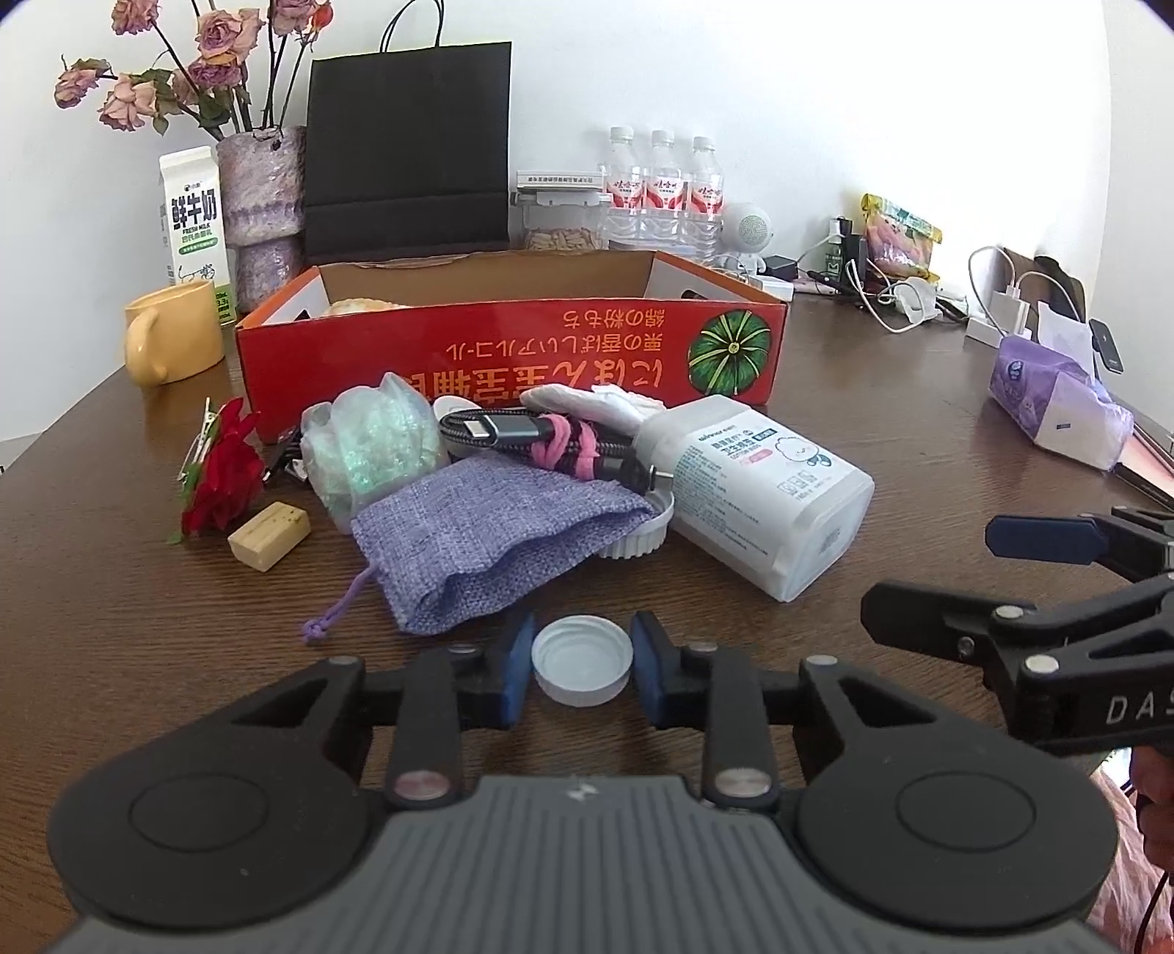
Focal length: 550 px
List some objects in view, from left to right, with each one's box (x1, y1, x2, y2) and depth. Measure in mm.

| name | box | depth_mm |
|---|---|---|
| yellow mug | [125, 280, 224, 387] | 363 |
| red fabric rose | [181, 398, 264, 536] | 194 |
| small wooden block | [228, 502, 310, 572] | 193 |
| red cardboard box | [236, 252, 787, 443] | 278 |
| crumpled plastic bag | [301, 372, 447, 534] | 191 |
| purple drawstring pouch | [303, 453, 655, 641] | 169 |
| black paper bag | [305, 43, 511, 263] | 539 |
| black cable | [439, 408, 631, 461] | 226 |
| clear water bottle | [605, 126, 643, 241] | 675 |
| white plastic bottle | [634, 395, 875, 602] | 180 |
| clear water bottle | [641, 130, 686, 243] | 683 |
| clear water bottle | [685, 136, 724, 261] | 703 |

